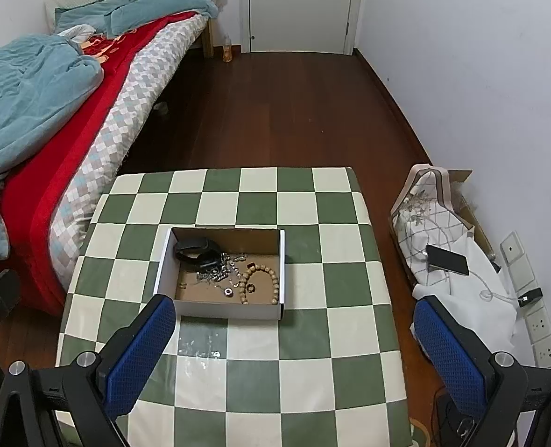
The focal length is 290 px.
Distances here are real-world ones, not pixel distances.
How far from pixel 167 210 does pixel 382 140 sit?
1.191 m

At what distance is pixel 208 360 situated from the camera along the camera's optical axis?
14.67 inches

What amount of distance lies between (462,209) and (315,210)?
0.654 meters

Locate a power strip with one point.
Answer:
(539, 318)

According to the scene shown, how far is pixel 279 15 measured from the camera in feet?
5.827

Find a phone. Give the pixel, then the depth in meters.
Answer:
[448,260], 0.721 meters

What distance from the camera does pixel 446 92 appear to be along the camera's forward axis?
3.081ft

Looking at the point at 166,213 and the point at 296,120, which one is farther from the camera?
the point at 296,120

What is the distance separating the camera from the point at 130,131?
2.421 ft

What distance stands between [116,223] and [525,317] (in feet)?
3.501

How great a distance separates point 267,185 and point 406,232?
1.551 feet

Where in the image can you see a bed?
(39, 141)

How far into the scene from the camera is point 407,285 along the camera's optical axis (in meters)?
0.901

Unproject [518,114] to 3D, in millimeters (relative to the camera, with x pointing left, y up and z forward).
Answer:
(-707, 318, 576)

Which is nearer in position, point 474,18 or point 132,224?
point 132,224

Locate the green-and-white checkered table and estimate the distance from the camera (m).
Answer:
(334, 346), 0.385 m

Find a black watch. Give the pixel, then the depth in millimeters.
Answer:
(198, 251), 444 millimeters

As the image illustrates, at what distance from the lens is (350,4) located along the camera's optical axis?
167.5cm

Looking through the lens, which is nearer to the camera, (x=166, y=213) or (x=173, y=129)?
(x=166, y=213)

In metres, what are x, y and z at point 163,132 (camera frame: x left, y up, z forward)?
(0.596, 0.474, 1.392)

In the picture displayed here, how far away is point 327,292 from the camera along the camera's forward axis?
43.6 cm

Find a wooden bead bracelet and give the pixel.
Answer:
(266, 276)

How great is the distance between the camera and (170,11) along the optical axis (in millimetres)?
1350
